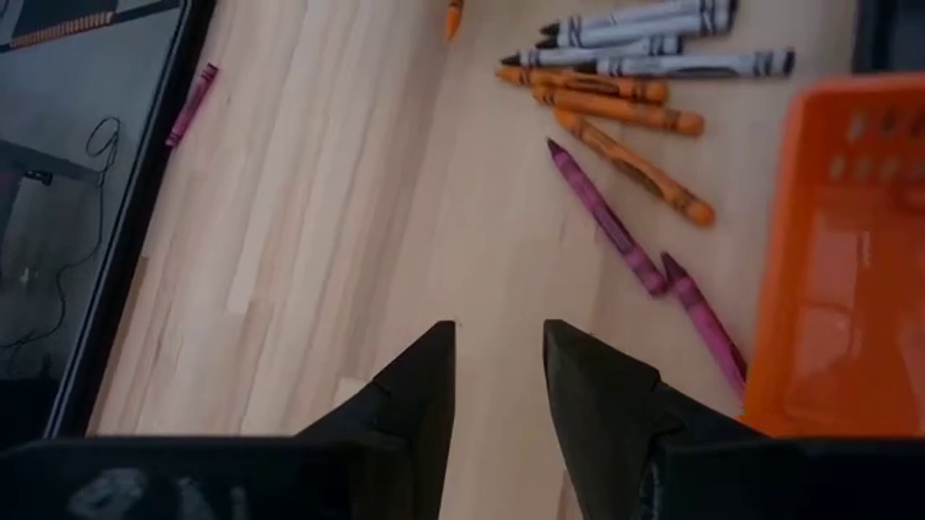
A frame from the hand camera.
How much should the hand move in the plane normal to the approach direction to point right at the orange-brown crayon at (643, 91), in cm?
Answer:
7.1 cm to the right, 5.7 cm up
gripper-frame offset to the brown crayon at (659, 185), in cm?
Answer:
7.4 cm to the right, 1.8 cm up, 10.6 cm forward
The orange tray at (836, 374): left or right of the hand?
Answer:
right
How far should the fingers shift up or down, in the wrist frame, to be in line with the orange tray, in cm?
Answer:
3.7 cm down
Tell me whether the jaws would still fall short of the orange tray once pushed 8.2 cm along their axis.
Answer:
nope
Operator check: the pink-purple crayon at (638, 259) left or right of TCP?
Answer:
right
find the forward offset of the pink-purple crayon at (638, 259) from the fingertips along the approach axis
(Unit: cm)
Answer:
9.3 cm
